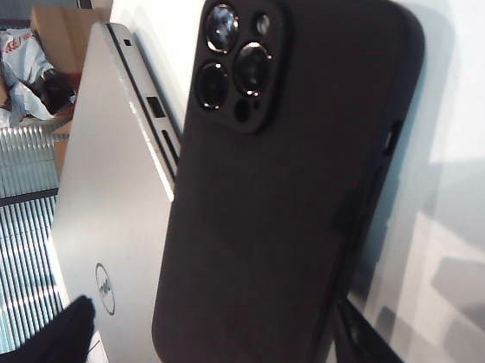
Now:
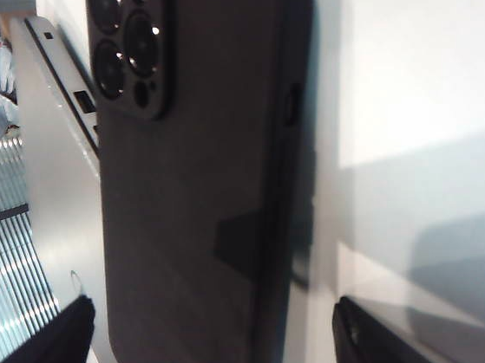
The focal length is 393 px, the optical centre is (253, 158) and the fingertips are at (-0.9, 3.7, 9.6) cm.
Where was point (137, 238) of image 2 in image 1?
[205, 235]
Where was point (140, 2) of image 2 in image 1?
[258, 34]
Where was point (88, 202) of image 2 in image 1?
[142, 197]
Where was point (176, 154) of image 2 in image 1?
[267, 166]
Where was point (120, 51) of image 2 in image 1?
[226, 72]
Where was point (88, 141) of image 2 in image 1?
[157, 143]
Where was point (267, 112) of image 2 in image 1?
[370, 141]
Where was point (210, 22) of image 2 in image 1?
[327, 62]
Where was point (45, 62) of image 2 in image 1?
[124, 67]
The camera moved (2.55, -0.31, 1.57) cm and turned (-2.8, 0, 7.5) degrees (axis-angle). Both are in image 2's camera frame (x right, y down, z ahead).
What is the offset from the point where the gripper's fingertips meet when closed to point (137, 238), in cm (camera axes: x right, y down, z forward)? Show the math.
Same point in image 1: (205, 235)
Lens distortion: small
Corrected for the turn = (205, 235) rotated by (2.8, 0, -7.5) degrees = (215, 221)
Shift in x = 215 - 137 = 78 px
Pixels from centre = 215 - 253 = -38 px
Depth = (focal length × move right - pixels from centre × move ahead) / shift = (393 × 2.55 - (-38) × 1.57) / 78 = (1002.15 - (-59.66)) / 78 = 1061.81 / 78 = 13.6 cm
Right of the camera = (x - centre x) × depth / focal length = (137 - 253) × 13.6 / 393 = -4.0 cm
Down from the camera = (y - centre y) × depth / focal length = (238 - 158) × 13.6 / 393 = 2.8 cm
Offset = (right, down, depth) - fingertips = (-4.0, 2.8, 13.6) - (-0.9, 3.7, 9.6) = (-3.1, -0.9, 4.0) cm
Is that point where the fingertips would close? no
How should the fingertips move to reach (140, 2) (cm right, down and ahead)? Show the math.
Same point in image 1: (258, 34)
Lens distortion: small
Corrected for the turn = (258, 34) rotated by (2.8, 0, -7.5) degrees = (240, 13)
Shift in x = 240 - 140 = 100 px
Pixels from centre = 240 - 253 = -13 px
Depth = (focal length × move right - pixels from centre × move ahead) / shift = (393 × 2.55 - (-13) × 1.57) / 100 = (1002.15 - (-20.41)) / 100 = 1022.56 / 100 = 10.2 cm
Right of the camera = (x - centre x) × depth / focal length = (140 - 253) × 10.2 / 393 = -2.9 cm
Down from the camera = (y - centre y) × depth / focal length = (2 - 158) × 10.2 / 393 = -4.0 cm
Offset = (right, down, depth) - fingertips = (-2.9, -4.0, 10.2) - (-0.9, 3.7, 9.6) = (-2.0, -7.7, 0.6) cm
Is that point where the fingertips would close? no
